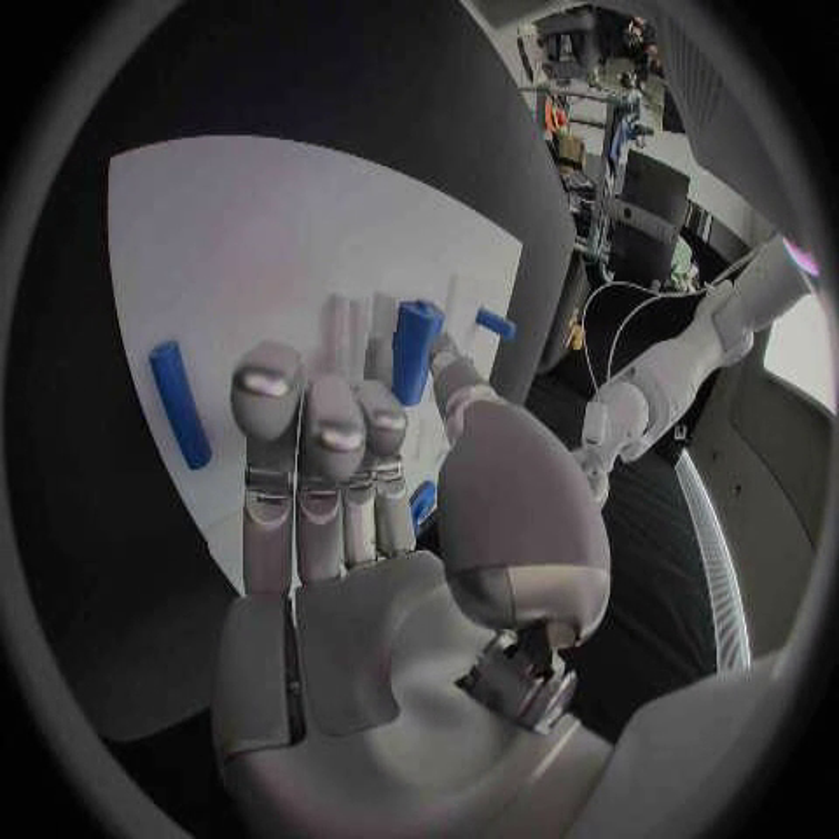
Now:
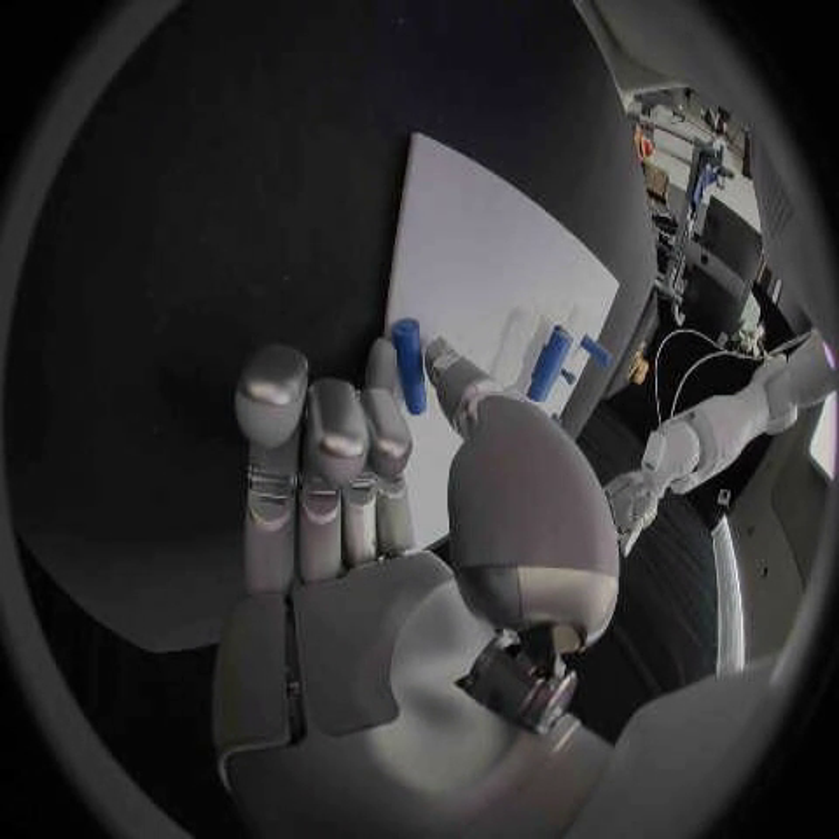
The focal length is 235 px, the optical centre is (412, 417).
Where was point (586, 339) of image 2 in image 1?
[482, 314]
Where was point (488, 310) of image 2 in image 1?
[283, 318]
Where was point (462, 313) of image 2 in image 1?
[239, 337]
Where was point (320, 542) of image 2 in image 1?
moved
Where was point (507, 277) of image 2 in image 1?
[300, 265]
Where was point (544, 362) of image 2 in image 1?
[399, 360]
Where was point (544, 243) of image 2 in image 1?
[360, 203]
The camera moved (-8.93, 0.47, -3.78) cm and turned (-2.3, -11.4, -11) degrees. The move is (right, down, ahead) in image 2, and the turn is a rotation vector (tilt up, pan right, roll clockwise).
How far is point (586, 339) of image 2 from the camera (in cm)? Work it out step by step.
In image 1: (482, 314)
Lens distortion: too large to triangulate
Depth ≈ 24.5 cm
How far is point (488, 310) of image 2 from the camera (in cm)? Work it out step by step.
In image 1: (283, 318)
Lens distortion: too large to triangulate
Depth ≈ 15.4 cm
